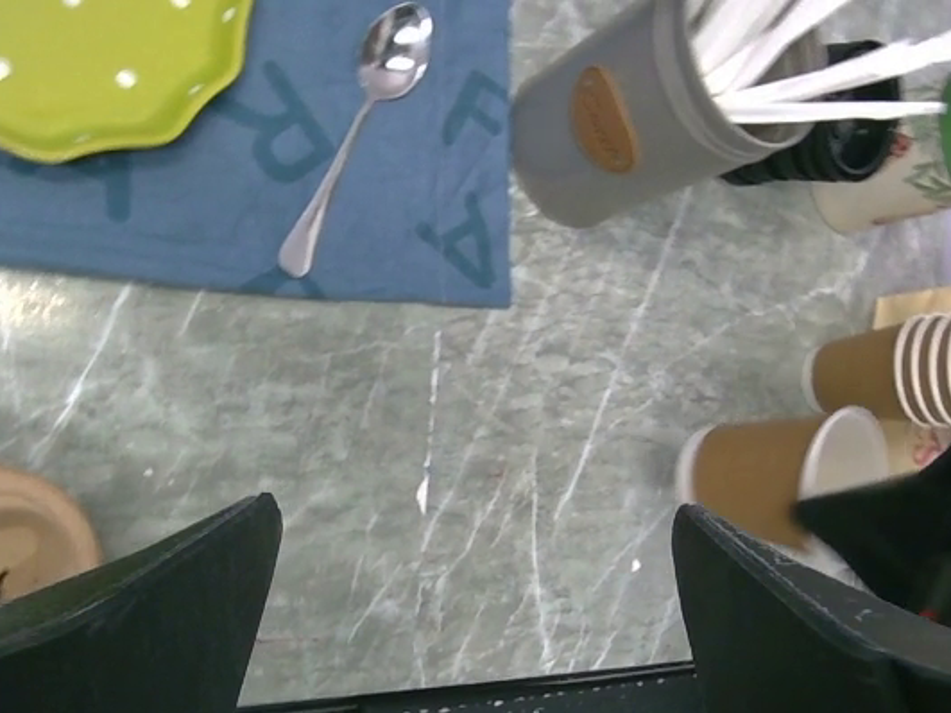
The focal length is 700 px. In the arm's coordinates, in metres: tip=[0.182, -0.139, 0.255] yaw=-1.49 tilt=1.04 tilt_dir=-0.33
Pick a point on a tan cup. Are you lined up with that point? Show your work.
Tan cup: at (747, 473)
Spot straight below the gripper: (215, 478)
Offset right in the image: about 0.255 m
Offset up in the image: about 0.005 m
Image right, in the arm's axes = (cos(yaw), sin(yaw)) = (cos(-1.49), sin(-1.49)) = (0.081, -0.997)
Image up, in the arm's axes = (-sin(yaw), cos(yaw)) = (0.997, 0.081)
Move = offset right * image right + offset up * image up = 0.255 * (0.081, -0.997) + 0.005 * (0.997, 0.081) = (0.026, -0.254) m
Target = tip + move = (0.182, -0.139) + (0.026, -0.254) = (0.208, -0.393) m
Distance to move = sqrt(0.026^2 + (-0.254)^2) = 0.255 m
Lined up (within 0.02 m)? 0.255 >= 0.02, so no
